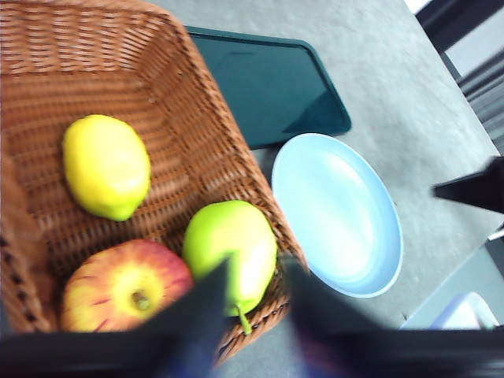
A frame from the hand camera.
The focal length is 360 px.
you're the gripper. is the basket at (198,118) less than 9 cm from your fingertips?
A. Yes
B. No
B

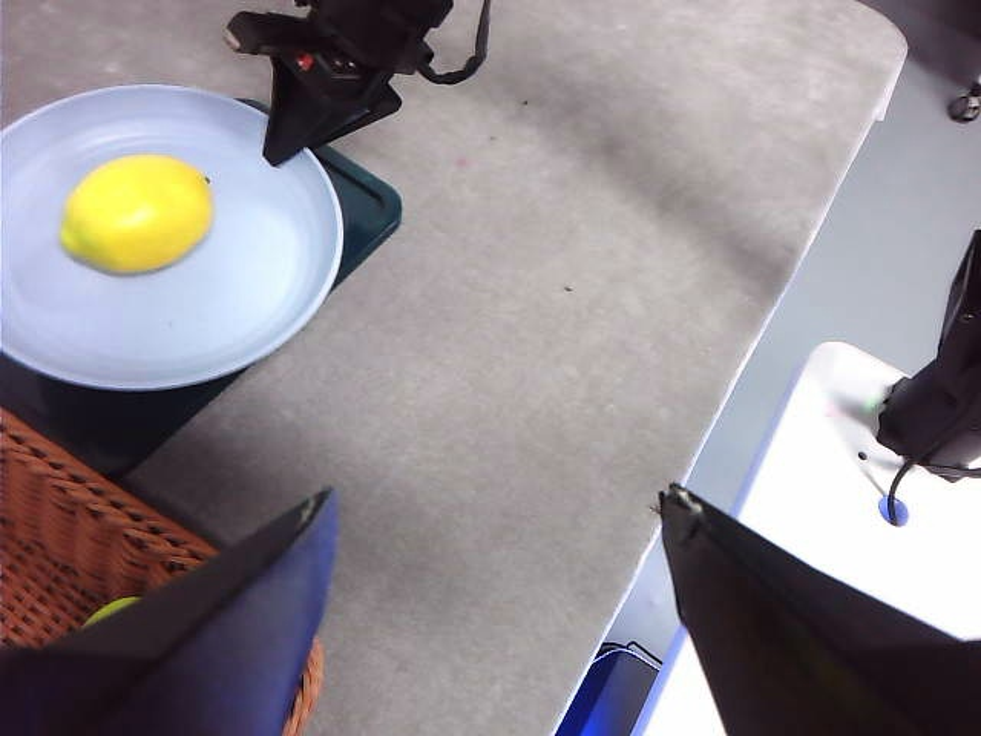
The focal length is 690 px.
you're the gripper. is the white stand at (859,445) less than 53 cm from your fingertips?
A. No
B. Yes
B

